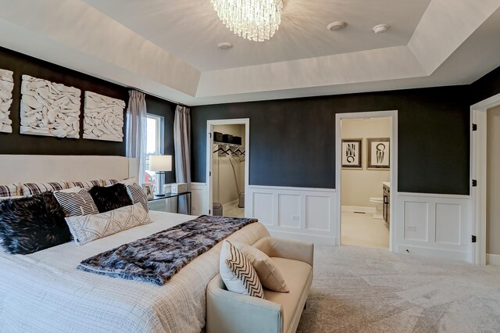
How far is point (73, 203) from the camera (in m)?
2.295
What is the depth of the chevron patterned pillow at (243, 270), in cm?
154.5
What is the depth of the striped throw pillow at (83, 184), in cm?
289.6
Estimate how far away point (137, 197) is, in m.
2.953
